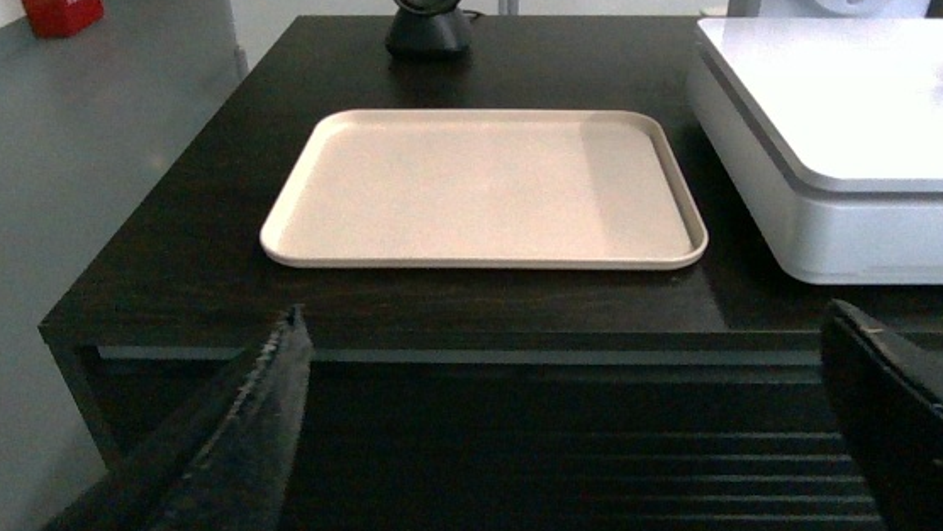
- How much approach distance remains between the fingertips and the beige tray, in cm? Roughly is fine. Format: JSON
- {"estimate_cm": 38}
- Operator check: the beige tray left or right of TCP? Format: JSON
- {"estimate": "left"}
